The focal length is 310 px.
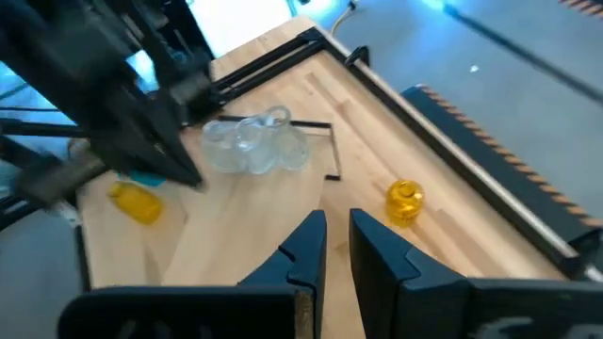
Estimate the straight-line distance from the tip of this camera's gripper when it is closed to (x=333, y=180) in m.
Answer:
0.524

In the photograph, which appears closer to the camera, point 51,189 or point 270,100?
point 51,189

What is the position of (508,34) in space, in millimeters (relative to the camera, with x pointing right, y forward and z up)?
(1237, 1874, 837)

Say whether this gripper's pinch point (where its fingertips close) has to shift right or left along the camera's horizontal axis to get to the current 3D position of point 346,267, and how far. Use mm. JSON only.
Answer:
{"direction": "right", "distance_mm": 57}

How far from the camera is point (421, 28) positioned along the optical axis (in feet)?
6.717

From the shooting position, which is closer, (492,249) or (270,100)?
(492,249)

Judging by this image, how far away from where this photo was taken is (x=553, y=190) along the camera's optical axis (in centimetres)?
135.3

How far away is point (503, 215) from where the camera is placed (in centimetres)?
53.3

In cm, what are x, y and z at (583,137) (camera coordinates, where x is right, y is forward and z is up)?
(133.4, 146.8, 15.8)

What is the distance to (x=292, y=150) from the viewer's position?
0.456m

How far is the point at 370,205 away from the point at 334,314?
0.676 feet

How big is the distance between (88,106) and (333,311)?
0.447 m

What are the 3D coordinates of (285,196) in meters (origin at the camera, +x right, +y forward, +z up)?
(-0.035, 0.468, -0.041)

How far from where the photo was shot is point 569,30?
1797 mm

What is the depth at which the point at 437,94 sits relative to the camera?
5.742 feet

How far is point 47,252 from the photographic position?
1.642 metres

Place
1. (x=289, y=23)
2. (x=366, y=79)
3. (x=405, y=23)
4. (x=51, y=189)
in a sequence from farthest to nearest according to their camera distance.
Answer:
(x=405, y=23)
(x=289, y=23)
(x=366, y=79)
(x=51, y=189)

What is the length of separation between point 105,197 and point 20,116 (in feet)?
0.745

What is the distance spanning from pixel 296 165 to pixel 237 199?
10.6cm

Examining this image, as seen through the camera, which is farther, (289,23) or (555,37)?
(555,37)

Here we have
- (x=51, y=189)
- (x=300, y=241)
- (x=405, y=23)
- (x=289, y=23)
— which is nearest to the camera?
(x=300, y=241)

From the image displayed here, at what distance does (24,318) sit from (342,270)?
181.4cm

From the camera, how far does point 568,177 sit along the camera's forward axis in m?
1.385

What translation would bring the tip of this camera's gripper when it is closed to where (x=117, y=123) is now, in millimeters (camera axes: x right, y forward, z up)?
(-165, 136, 56)

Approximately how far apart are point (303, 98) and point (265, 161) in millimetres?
328

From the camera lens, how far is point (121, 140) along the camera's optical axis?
0.799 feet

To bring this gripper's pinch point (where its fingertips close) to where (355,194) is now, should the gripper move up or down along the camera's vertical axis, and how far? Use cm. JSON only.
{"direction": "down", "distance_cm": 3.0}
